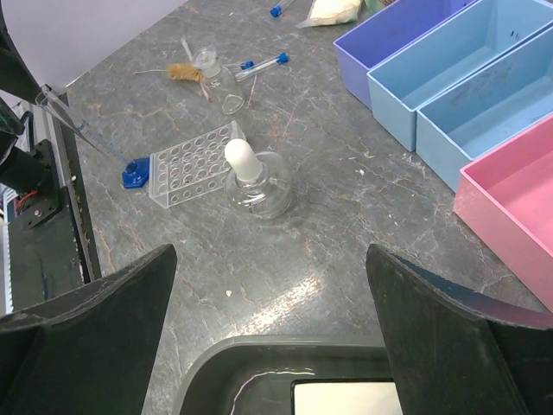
- Suppose the robot wants the pink bin at x=510, y=224 dead centre in its view. Should it rotate the camera right or left?
- Right
- Facing the same way as the lens, would the pink bin at x=510, y=224 be off to your right or left?
- Right
